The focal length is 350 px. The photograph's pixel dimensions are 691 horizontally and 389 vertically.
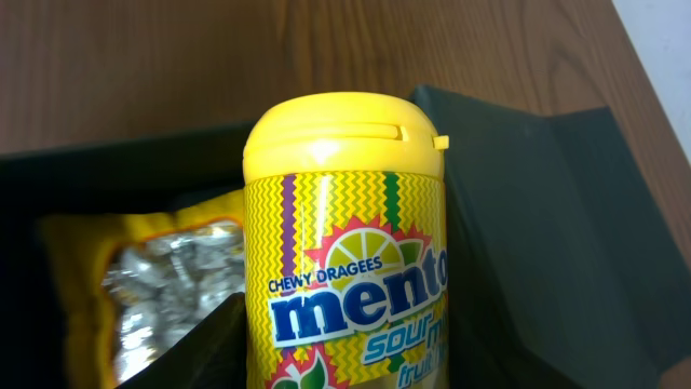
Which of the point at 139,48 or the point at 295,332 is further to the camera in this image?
the point at 139,48

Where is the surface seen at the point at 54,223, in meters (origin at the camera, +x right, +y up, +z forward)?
(-0.126, -0.013, 0.152)

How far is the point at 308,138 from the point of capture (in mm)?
78

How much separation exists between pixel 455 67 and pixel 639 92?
0.654 ft

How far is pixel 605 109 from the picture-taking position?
309 mm

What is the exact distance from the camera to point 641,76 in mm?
337

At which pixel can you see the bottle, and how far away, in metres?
[346, 249], 0.073 metres

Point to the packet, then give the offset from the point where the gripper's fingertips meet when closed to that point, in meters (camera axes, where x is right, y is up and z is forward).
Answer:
(162, 269), offset (-0.081, 0.000, 0.062)

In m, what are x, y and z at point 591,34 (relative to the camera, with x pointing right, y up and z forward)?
(0.240, 0.153, 0.334)

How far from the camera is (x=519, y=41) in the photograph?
305 mm

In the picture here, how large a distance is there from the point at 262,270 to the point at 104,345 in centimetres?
11.0

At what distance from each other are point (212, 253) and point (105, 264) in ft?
0.146

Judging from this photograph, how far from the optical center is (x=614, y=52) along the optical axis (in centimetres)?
33.6

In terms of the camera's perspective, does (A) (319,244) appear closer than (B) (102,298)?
Yes

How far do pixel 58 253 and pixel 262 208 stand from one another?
0.124 m

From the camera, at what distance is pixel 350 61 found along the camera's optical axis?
0.833 feet

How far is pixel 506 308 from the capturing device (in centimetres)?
14.3

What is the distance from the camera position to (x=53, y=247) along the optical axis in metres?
0.148

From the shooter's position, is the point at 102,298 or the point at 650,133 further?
the point at 650,133
